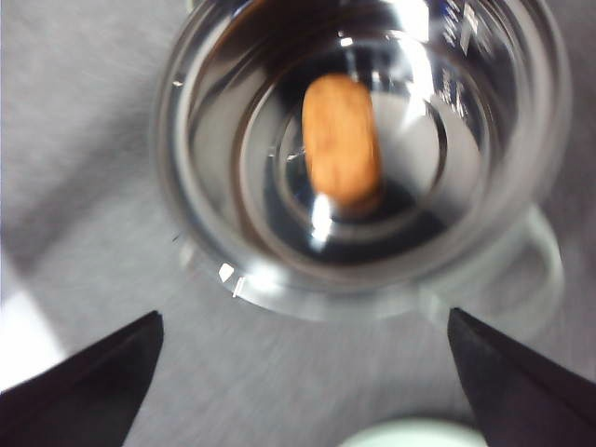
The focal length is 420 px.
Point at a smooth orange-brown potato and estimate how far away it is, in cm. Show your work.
Pixel: (338, 120)
Opposite edges: (331, 75), (350, 207)
Size in the image = sqrt((350 - 331)^2 + (207 - 75)^2) = 133 px
Actual size ≈ 9.4 cm
Depth = focal length * actual size / size in the image = 420 * 9.4 / 133 = 29.7 cm
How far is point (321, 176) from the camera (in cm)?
27.7
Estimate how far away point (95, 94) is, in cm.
46.2
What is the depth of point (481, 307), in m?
0.318
